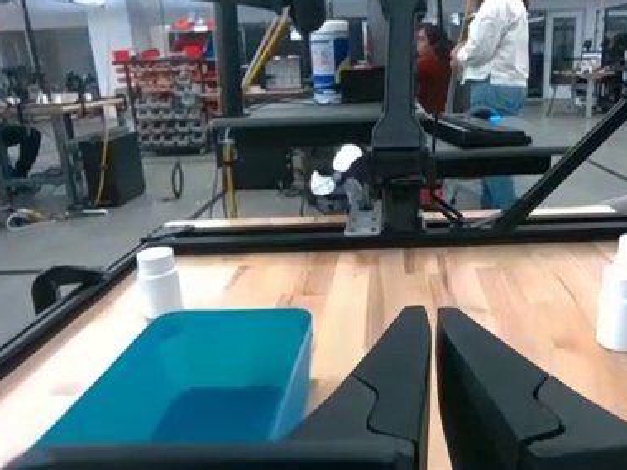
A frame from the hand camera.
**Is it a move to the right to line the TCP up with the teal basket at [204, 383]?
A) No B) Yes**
A) No

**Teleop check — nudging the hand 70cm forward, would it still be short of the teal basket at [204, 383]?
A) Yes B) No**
B) No

